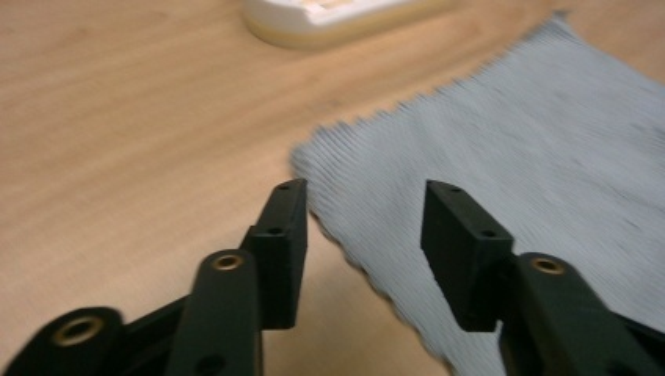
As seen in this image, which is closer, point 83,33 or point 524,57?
point 83,33

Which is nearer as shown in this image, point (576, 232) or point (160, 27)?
point (576, 232)

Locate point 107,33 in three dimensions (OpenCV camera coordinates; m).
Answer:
(-0.126, -0.087, 0.189)

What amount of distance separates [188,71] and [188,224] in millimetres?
92

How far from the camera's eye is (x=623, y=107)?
200 millimetres

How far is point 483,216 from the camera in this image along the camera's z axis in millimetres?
79

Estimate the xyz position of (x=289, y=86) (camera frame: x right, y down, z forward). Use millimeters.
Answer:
(-23, -54, 180)

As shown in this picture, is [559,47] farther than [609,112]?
Yes

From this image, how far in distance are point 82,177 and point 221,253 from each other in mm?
105

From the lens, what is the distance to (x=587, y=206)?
0.512ft

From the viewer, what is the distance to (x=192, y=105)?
16.5cm

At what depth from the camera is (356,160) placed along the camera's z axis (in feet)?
0.509

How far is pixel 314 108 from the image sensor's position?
0.173 meters

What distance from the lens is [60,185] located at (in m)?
0.134

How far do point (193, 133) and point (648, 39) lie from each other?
0.324 meters

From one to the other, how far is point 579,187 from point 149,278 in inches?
7.46

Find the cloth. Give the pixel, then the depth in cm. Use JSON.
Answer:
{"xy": [532, 148], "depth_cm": 17.3}

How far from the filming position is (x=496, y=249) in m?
0.071
